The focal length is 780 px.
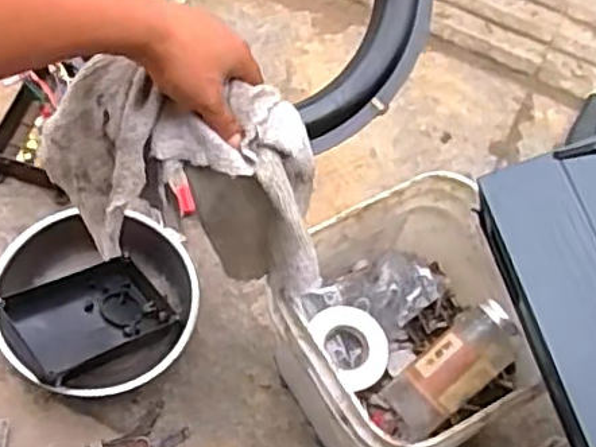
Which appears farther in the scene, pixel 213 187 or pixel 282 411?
pixel 282 411

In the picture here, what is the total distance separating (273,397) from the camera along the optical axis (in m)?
0.777

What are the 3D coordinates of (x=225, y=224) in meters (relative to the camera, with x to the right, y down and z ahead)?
(-0.058, 0.001, 0.621)

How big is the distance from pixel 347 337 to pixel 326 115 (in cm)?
22.6

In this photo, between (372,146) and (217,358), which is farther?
(372,146)

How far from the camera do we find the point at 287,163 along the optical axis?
569 millimetres

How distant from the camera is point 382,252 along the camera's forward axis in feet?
2.526

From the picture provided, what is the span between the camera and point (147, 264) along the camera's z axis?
802mm

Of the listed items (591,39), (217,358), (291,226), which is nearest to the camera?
(291,226)

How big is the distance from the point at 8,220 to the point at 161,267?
18.7cm

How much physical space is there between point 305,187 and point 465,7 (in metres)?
0.593

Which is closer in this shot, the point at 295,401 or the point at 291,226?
the point at 291,226

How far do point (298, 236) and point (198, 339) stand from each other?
27.0cm

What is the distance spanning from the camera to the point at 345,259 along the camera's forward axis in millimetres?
737

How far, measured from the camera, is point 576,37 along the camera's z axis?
3.519ft

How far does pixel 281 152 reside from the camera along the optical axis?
0.564 meters

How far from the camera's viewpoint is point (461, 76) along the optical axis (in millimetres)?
1012

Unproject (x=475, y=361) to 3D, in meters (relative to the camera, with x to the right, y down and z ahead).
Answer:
(0.147, 0.115, 0.650)

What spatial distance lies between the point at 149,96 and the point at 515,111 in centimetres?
60.2

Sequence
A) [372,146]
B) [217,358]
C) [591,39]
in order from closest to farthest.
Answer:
[217,358] → [372,146] → [591,39]

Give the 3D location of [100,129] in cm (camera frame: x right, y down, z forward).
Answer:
(-14.2, -6.7, 55.7)

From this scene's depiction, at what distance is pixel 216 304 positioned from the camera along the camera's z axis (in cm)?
81.4

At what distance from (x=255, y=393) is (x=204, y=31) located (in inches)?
15.99
